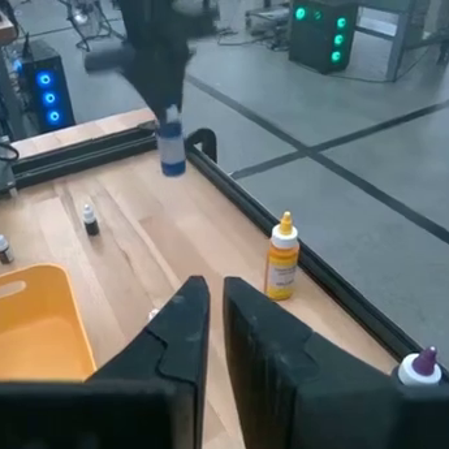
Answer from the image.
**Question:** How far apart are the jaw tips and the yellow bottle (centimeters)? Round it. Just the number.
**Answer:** 37

